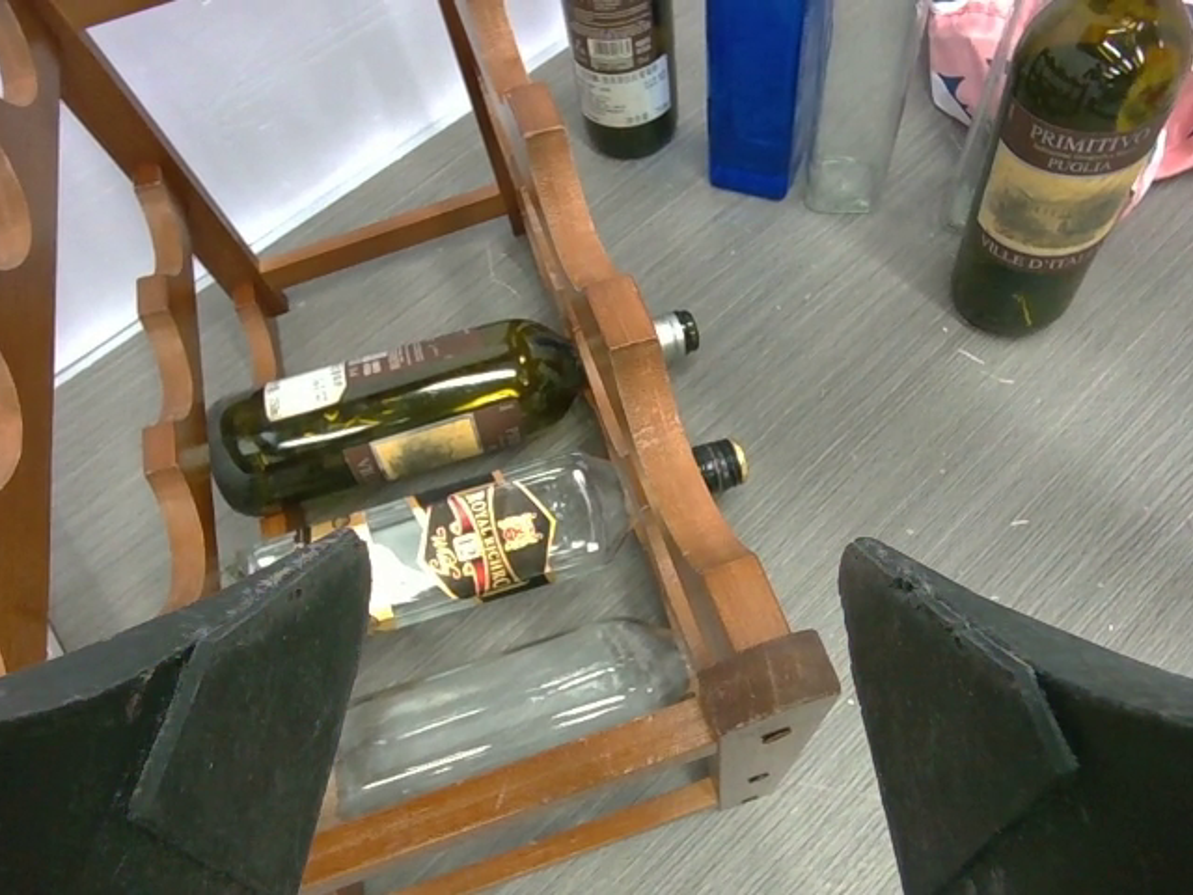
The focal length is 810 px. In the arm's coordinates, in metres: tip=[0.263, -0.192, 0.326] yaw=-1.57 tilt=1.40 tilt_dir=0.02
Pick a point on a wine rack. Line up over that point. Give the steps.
Wine rack: pixel (744, 722)
Spot straight below the gripper: (683, 784)
Error right in the image ~ 0.025 m
Error up in the image ~ -0.023 m (as if seen from straight overhead; perspective puts the point's pixel above the landing spot)
Image right, in the arm's axes = (cos(yaw), sin(yaw)) = (cos(-1.57), sin(-1.57)) = (0.001, -1.000)
Image up, in the arm's axes = (-sin(yaw), cos(yaw)) = (1.000, 0.001)
Move = error right * image right + error up * image up = 0.025 * (0.001, -1.000) + (-0.023) * (1.000, 0.001) = (-0.023, -0.025) m
Goal = tip + move = (0.263, -0.192) + (-0.023, -0.025) = (0.240, -0.217) m
Length of the move = sqrt((-0.023)**2 + (-0.025)**2) = 0.034 m
Lined up already (within 0.02 m)? 0.034 >= 0.02, so no
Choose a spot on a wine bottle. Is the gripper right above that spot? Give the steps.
Wine bottle: pixel (1100, 60)
Spot straight below the gripper: (683, 784)
Error right in the image ~ 0.205 m
Error up in the image ~ 0.265 m
Image right, in the arm's axes = (cos(yaw), sin(yaw)) = (cos(-1.57), sin(-1.57)) = (0.001, -1.000)
Image up, in the arm's axes = (-sin(yaw), cos(yaw)) = (1.000, 0.001)
Move = error right * image right + error up * image up = 0.205 * (0.001, -1.000) + 0.265 * (1.000, 0.001) = (0.265, -0.205) m
Goal = tip + move = (0.263, -0.192) + (0.265, -0.205) = (0.528, -0.397) m
Length of the move = sqrt(0.265**2 + (-0.205)**2) = 0.335 m
Lined up (within 0.02 m)? 0.335 >= 0.02, so no
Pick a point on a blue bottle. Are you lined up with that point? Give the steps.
Blue bottle: pixel (765, 36)
Spot straight below the gripper: (683, 784)
Error right in the image ~ 0.073 m
Error up in the image ~ 0.396 m
Image right, in the arm's axes = (cos(yaw), sin(yaw)) = (cos(-1.57), sin(-1.57)) = (0.001, -1.000)
Image up, in the arm's axes = (-sin(yaw), cos(yaw)) = (1.000, 0.001)
Move = error right * image right + error up * image up = 0.073 * (0.001, -1.000) + 0.396 * (1.000, 0.001) = (0.396, -0.073) m
Goal = tip + move = (0.263, -0.192) + (0.396, -0.073) = (0.659, -0.265) m
Length of the move = sqrt(0.396**2 + (-0.073)**2) = 0.403 m
Lined up (within 0.02 m)? 0.403 >= 0.02, so no
